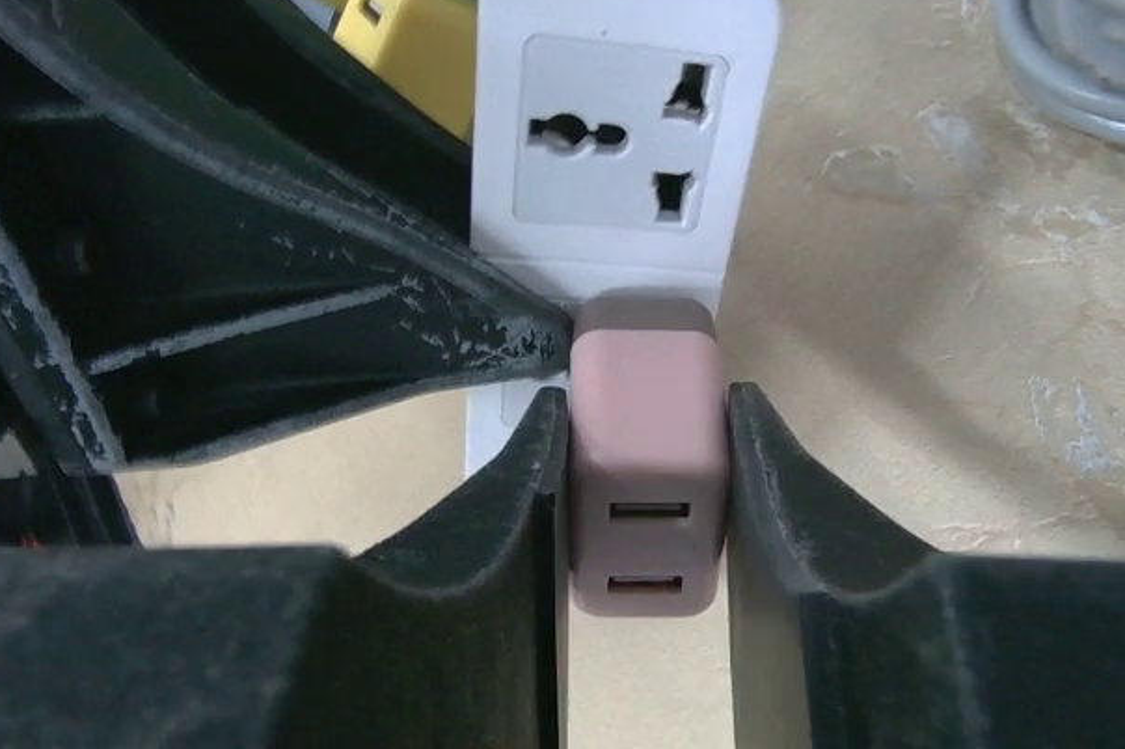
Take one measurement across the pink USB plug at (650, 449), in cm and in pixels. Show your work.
True size ≈ 5.5 cm
Edges: (650, 299), (650, 615)
Size in the image = 615 − 299 = 316 px
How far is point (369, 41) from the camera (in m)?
0.20
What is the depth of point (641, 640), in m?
0.24
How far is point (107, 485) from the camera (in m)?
0.45
